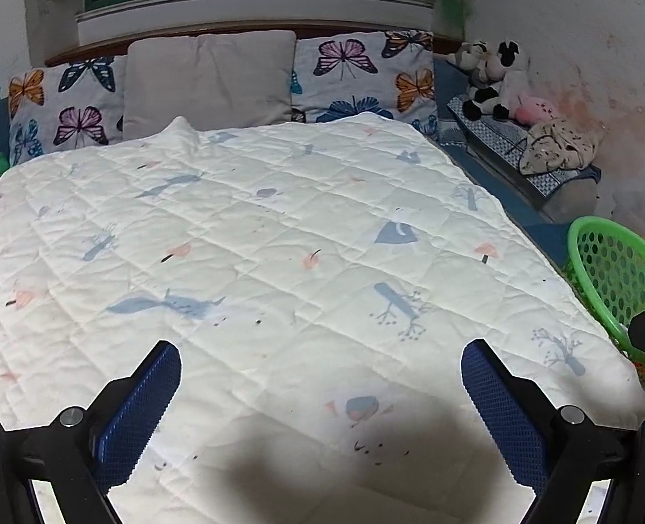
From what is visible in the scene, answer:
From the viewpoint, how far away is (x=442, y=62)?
3.947 feet

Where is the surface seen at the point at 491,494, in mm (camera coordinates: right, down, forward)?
(103, 144, 161)

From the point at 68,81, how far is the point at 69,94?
0.046 metres

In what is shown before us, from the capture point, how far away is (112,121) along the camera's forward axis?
3.163 feet

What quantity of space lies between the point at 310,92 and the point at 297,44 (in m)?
0.184

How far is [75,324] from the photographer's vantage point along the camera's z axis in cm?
24.0

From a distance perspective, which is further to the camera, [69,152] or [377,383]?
[69,152]

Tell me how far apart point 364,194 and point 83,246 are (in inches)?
12.76

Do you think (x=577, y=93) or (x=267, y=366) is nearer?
(x=267, y=366)

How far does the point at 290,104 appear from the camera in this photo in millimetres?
1082

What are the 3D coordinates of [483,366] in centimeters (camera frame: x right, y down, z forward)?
(4.9, 3.2, 9.5)

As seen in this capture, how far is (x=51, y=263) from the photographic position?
28.9 cm

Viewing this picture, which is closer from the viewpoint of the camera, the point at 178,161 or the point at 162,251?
the point at 162,251

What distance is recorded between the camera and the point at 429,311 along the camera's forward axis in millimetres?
275

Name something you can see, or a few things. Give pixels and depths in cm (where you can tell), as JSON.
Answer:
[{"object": "grey pillow", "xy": [211, 80], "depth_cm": 97.2}, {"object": "basket", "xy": [620, 279]}]

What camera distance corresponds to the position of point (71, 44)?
4.016 feet

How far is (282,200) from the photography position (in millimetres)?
385

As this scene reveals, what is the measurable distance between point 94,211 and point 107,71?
2.938 feet
